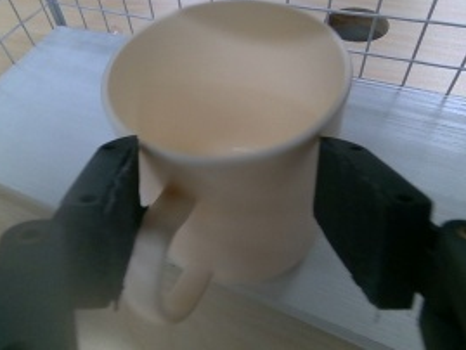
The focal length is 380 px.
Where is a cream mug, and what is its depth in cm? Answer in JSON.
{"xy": [227, 80], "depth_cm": 19.3}
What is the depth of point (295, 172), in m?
0.103
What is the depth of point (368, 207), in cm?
7.7
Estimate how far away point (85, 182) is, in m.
0.080
